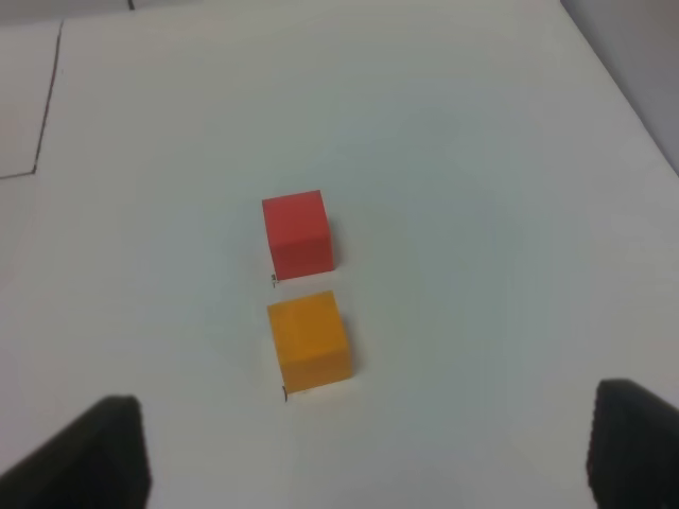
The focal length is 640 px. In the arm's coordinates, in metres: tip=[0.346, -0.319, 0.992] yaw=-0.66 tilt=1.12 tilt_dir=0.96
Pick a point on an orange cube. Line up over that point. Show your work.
Orange cube: pixel (310, 336)
Where the gripper would land: below the image
Error right in the image ≈ -0.032 m
Error up in the image ≈ 0.155 m
Image right, in the arm's axes = (cos(yaw), sin(yaw)) = (cos(-0.66), sin(-0.66)) = (0.790, -0.613)
Image up, in the arm's axes = (-sin(yaw), cos(yaw)) = (0.613, 0.790)
Move = error right · image right + error up · image up = -0.032 · (0.790, -0.613) + 0.155 · (0.613, 0.790) = (0.070, 0.142) m
New position = tip + move = (0.346, -0.319) + (0.070, 0.142) = (0.416, -0.177) m
Length of the move = √(0.070² + 0.142²) = 0.158 m
Already lined up (within 0.02 m)? 0.158 ≥ 0.02, so no
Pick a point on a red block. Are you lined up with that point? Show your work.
Red block: pixel (295, 220)
Where the gripper would land: below the image
Error right in the image ≈ -0.042 m
Error up in the image ≈ 0.241 m
Image right, in the arm's axes = (cos(yaw), sin(yaw)) = (cos(-0.66), sin(-0.66)) = (0.790, -0.613)
Image up, in the arm's axes = (-sin(yaw), cos(yaw)) = (0.613, 0.790)
Move = error right · image right + error up · image up = -0.042 · (0.790, -0.613) + 0.241 · (0.613, 0.790) = (0.115, 0.216) m
New position = tip + move = (0.346, -0.319) + (0.115, 0.216) = (0.461, -0.103) m
Length of the move = √(0.115² + 0.216²) = 0.245 m
Lined up (within 0.02 m)? 0.245 ≥ 0.02, so no
